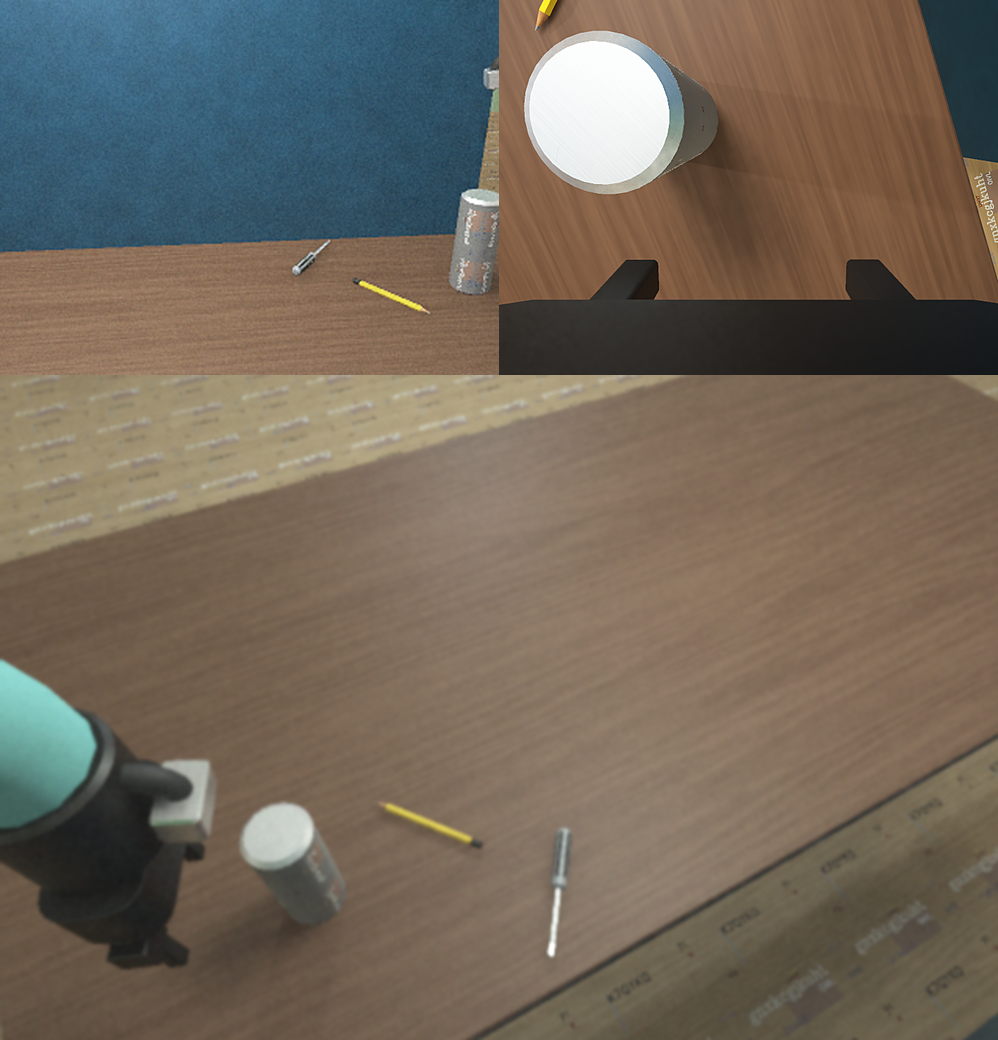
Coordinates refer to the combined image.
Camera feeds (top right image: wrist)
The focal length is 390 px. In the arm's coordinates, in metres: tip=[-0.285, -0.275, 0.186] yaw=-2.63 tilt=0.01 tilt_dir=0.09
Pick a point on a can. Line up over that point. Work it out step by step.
Can: pixel (614, 113)
Spot straight below the gripper: (753, 195)
Gap right in the image ≈ -0.044 m
Gap up in the image ≈ 0.051 m
Image right, in the arm's axes = (cos(yaw), sin(yaw)) = (cos(-2.63), sin(-2.63)) = (-0.872, -0.490)
Image up, in the arm's axes = (-sin(yaw), cos(yaw)) = (0.490, -0.872)
Move = gap right × image right + gap up × image up = -0.044 × (-0.872, -0.490) + 0.051 × (0.490, -0.872) = (0.063, -0.023) m
New position = tip + move = (-0.285, -0.275) + (0.063, -0.023) = (-0.222, -0.298) m
Distance to move = √(0.063² + (-0.023)²) = 0.067 m
Lined up before moving (within 0.02 m)? 0.067 ≥ 0.02, so no
